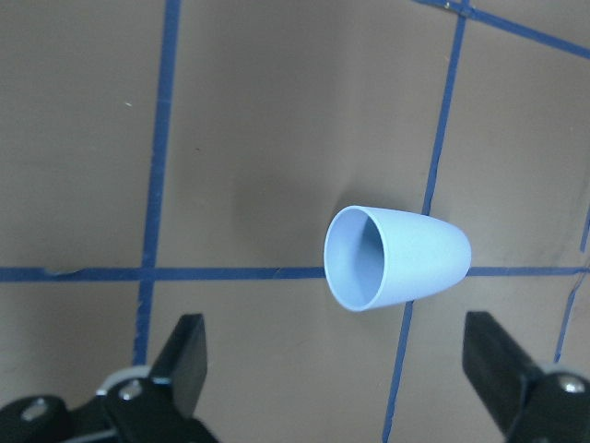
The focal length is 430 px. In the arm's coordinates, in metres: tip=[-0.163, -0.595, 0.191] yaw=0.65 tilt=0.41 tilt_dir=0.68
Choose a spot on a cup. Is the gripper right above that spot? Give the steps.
Cup: at (388, 257)
Going straight down, the gripper lands at: (225, 229)
Offset right in the picture ≈ 0.096 m
Offset up in the picture ≈ -0.015 m
Picture right, in the arm's axes = (cos(yaw), sin(yaw)) = (cos(0.65), sin(0.65)) = (0.796, 0.605)
Picture up, in the arm's axes = (-sin(yaw), cos(yaw)) = (-0.605, 0.796)
Move = offset right × picture right + offset up × picture up = 0.096 × (0.796, 0.605) + (-0.015) × (-0.605, 0.796) = (0.085, 0.046) m
Goal = tip + move = (-0.163, -0.595) + (0.085, 0.046) = (-0.078, -0.549) m
Distance to move = √(0.085² + 0.046²) = 0.097 m
Lined up (within 0.02 m)? 0.097 ≥ 0.02, so no
